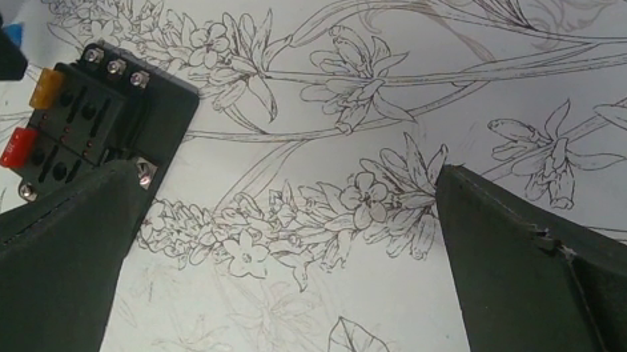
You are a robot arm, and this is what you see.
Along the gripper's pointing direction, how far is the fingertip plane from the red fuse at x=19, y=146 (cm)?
5.7 cm or so.

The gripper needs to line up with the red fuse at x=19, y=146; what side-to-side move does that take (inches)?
From here, 4.7 in to the left.

